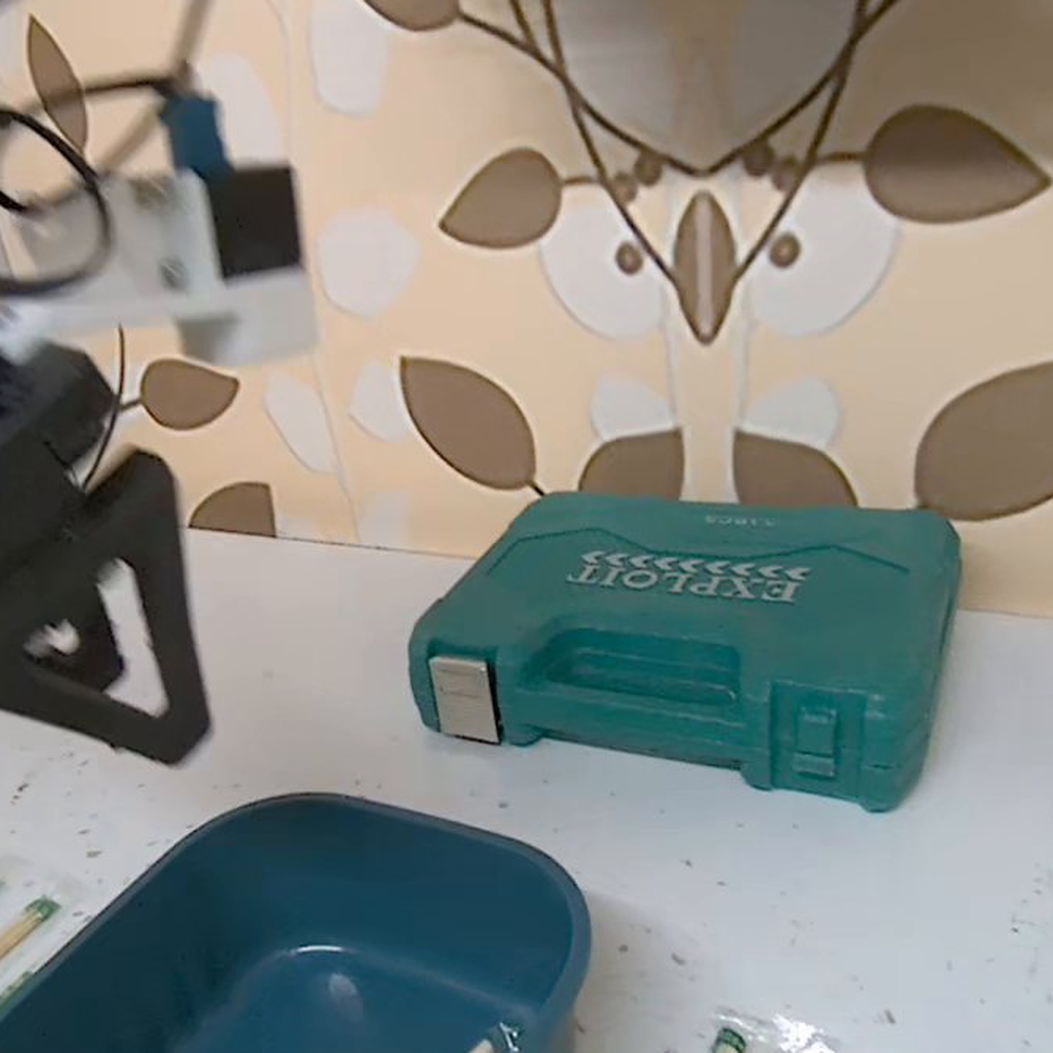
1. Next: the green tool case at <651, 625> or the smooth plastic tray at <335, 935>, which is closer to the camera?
The smooth plastic tray, by the look of it.
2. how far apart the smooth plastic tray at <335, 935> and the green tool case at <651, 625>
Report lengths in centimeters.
Close to 20.4 cm.
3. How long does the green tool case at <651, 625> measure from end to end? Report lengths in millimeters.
I'd put the green tool case at <651, 625> at 240 mm.
